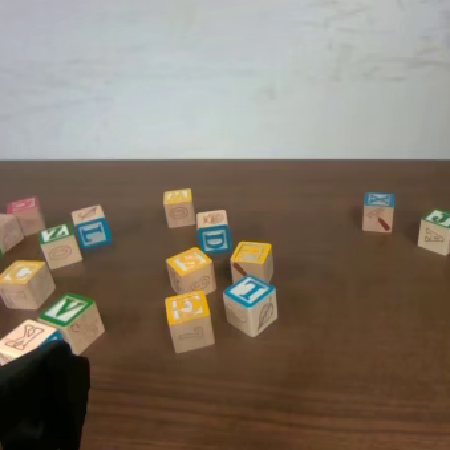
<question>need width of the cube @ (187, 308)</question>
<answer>0.030 meters.</answer>
